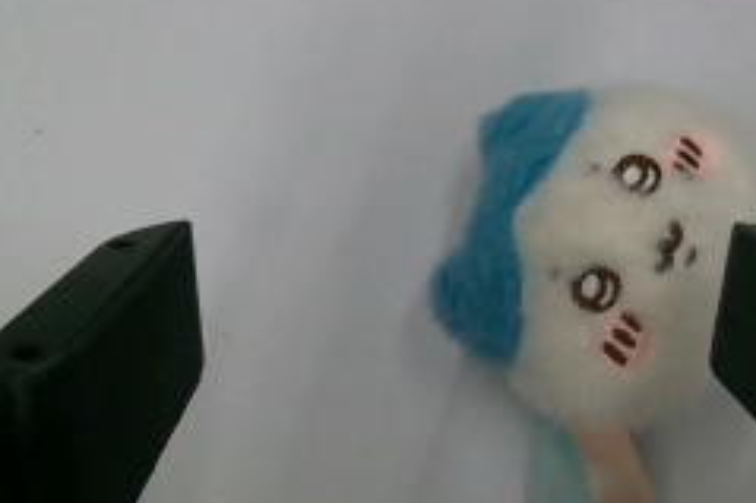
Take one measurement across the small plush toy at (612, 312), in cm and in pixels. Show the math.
Actual size: about 4.7 cm
Opposite edges: (449, 256), (709, 346)
Apparent size = sqrt((709 - 449)^2 + (346 - 256)^2) = 275 px
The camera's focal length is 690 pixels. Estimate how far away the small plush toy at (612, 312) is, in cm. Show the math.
Distance = focal length * actual size / apparent size = 690 * 4.7 / 275 = 11.8 cm
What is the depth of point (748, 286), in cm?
9.2
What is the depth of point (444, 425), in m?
0.15
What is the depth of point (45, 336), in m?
0.07
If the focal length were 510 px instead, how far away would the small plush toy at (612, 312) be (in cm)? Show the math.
Distance = focal length * actual size / apparent size = 510 * 4.7 / 275 = 8.7 cm
